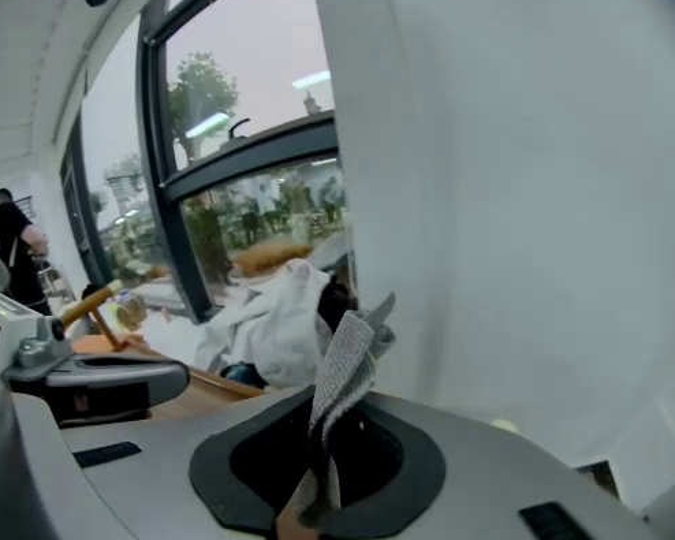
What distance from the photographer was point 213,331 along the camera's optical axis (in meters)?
0.585

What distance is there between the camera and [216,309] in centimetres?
94.9

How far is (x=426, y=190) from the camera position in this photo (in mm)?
240

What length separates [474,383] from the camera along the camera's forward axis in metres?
0.318

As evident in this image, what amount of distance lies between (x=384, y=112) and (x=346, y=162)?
7.7 cm

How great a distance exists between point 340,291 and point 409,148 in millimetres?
425

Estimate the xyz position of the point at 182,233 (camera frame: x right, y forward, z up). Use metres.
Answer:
(-0.726, 0.823, 0.186)

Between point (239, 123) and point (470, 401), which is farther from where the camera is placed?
point (239, 123)

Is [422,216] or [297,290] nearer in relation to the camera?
[422,216]

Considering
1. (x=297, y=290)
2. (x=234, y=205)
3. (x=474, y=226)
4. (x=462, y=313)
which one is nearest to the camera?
(x=474, y=226)

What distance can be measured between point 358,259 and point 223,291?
954mm

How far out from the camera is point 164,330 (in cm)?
89.3

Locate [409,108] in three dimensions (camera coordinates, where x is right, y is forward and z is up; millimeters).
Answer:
(87, 208, 192)

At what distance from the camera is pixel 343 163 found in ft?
0.828

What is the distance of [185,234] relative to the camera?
838mm

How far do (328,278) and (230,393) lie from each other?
326 mm

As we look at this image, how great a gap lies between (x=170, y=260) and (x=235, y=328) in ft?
1.870

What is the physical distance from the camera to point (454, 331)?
30.2 cm

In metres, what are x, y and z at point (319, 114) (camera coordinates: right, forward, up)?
(-0.042, 0.469, 0.404)

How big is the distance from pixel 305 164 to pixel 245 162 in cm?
18.8

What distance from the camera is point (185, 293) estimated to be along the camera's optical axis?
2.763ft

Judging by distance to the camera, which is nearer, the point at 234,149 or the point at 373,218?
the point at 373,218

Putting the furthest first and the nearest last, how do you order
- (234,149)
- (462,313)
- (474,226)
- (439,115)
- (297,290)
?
(234,149)
(297,290)
(462,313)
(474,226)
(439,115)
